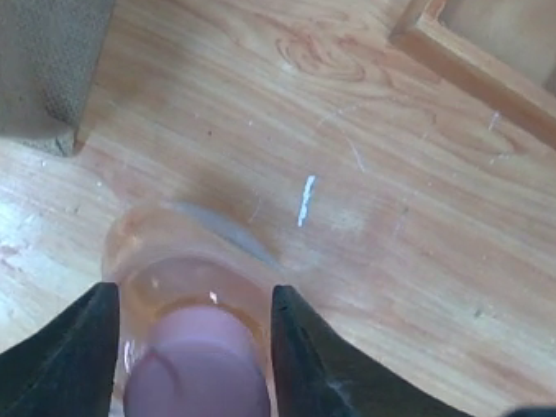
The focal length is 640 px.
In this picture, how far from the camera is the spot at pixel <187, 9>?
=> 12.3 in
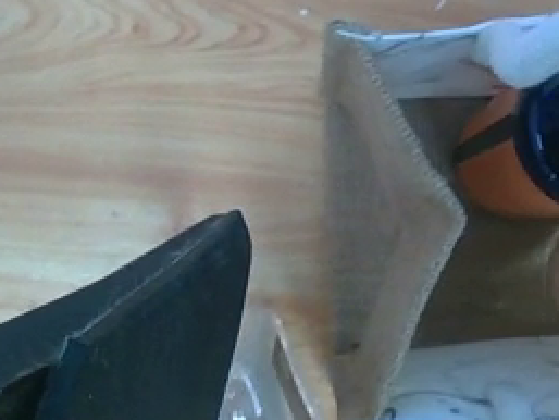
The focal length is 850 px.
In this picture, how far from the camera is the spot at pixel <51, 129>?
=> 15.6 in
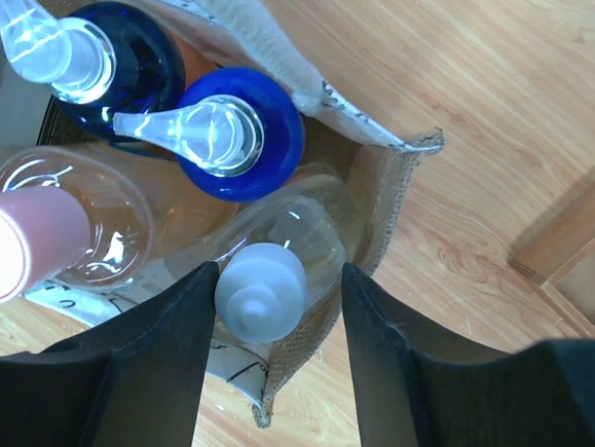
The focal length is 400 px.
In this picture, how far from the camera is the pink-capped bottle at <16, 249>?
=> 4.2 in
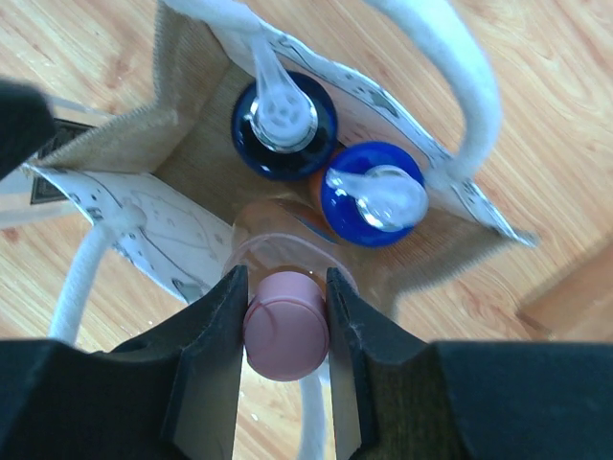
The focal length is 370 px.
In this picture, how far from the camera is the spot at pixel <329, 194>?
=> 7.6 in
